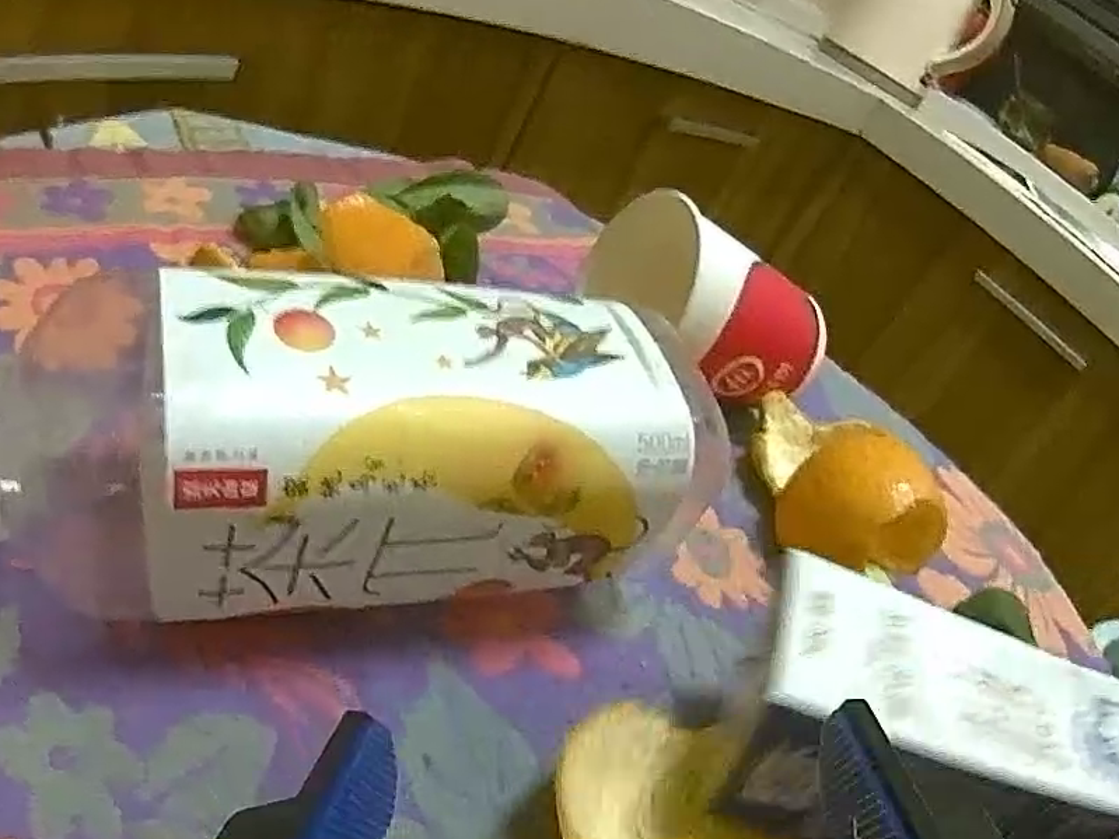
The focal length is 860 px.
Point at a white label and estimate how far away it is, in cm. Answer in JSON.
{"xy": [357, 446], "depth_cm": 14.6}
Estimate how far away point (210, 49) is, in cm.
32.7
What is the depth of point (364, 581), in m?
0.170
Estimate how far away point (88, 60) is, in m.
0.281
